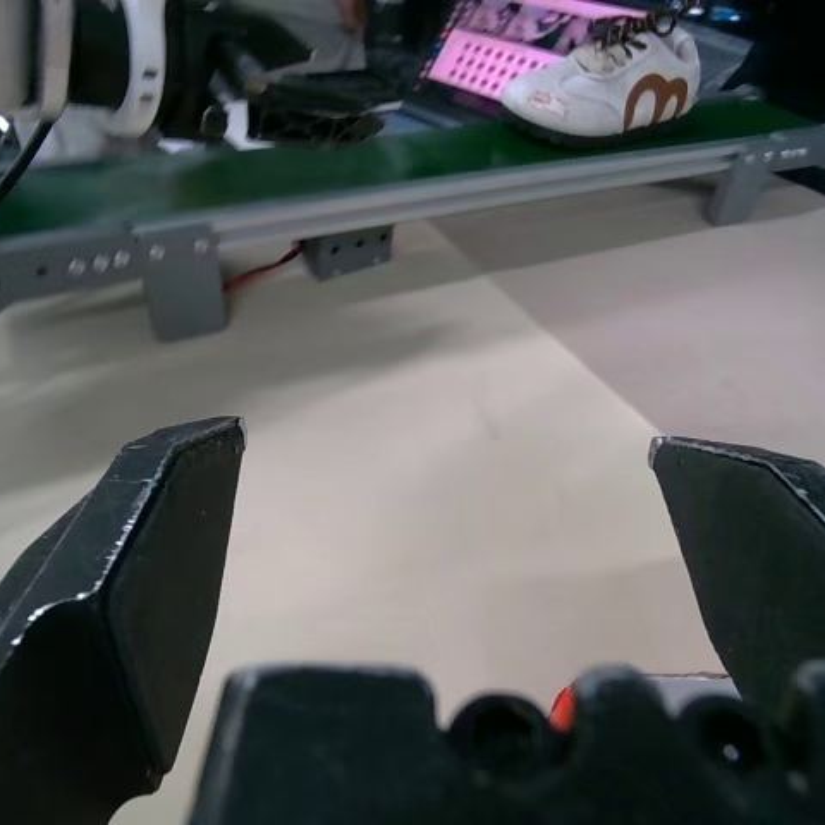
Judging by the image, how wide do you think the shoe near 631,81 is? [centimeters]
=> 7.0 centimeters.
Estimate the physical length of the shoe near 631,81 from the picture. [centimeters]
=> 15.4 centimeters.
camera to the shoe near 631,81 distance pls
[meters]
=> 0.482 meters.
